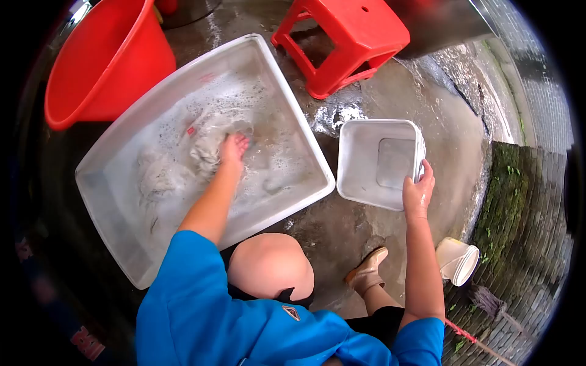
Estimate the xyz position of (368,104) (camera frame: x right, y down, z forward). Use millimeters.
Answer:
(280, -328, 613)

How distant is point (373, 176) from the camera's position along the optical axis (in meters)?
0.637

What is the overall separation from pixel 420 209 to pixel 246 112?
48.4 centimetres

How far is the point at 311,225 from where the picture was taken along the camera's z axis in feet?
2.151

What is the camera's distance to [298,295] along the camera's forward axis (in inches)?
11.45

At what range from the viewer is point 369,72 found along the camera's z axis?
1.639 feet

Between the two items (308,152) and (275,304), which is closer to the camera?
(275,304)

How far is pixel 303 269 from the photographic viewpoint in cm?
30.7

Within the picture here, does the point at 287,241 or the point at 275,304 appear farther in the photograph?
the point at 287,241

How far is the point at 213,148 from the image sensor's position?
0.460 meters

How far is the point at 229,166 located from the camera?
441mm

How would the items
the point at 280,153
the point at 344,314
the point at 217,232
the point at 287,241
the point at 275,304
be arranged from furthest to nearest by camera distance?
the point at 344,314 → the point at 280,153 → the point at 217,232 → the point at 287,241 → the point at 275,304

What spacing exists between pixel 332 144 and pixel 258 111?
0.270m

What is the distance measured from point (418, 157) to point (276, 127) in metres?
0.375

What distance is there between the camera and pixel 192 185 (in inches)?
19.48

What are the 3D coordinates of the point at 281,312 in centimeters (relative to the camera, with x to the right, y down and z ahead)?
(-1.7, 16.4, 21.6)

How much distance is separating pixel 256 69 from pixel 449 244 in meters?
1.330

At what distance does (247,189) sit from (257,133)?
0.531 feet

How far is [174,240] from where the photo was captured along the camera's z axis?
0.914 ft

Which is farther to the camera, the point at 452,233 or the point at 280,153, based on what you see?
the point at 452,233

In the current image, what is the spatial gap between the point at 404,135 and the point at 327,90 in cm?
30.9

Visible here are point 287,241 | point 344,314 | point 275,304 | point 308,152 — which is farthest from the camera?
point 344,314

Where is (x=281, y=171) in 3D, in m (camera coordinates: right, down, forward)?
(-0.035, -0.056, 0.527)
